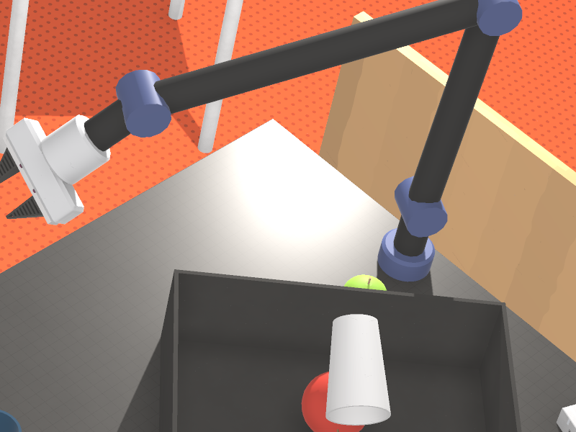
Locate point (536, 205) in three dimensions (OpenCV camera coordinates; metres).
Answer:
(0.326, -0.014, 3.037)

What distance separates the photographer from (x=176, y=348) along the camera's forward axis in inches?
103.60

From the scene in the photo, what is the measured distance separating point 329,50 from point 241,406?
1.445 ft

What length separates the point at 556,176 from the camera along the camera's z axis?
2986 mm

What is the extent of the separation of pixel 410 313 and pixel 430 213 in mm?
149

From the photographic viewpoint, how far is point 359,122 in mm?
3218

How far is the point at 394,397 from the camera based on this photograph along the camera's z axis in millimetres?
2795

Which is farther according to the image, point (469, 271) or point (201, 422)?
point (469, 271)

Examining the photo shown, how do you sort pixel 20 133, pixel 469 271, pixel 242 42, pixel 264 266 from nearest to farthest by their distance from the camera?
pixel 20 133, pixel 264 266, pixel 469 271, pixel 242 42

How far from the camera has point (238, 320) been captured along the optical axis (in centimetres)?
277.6

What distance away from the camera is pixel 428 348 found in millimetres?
2822

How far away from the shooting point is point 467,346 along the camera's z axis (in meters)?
2.821

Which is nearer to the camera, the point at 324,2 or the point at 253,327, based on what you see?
the point at 253,327

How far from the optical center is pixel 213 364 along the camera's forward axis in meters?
2.781

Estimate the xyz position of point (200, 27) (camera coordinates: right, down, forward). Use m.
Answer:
(-0.174, -0.375, 4.597)

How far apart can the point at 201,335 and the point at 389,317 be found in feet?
0.744

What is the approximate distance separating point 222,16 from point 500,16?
2.032 meters

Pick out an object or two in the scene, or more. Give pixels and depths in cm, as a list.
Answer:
- cup (356, 373): 262.1 cm
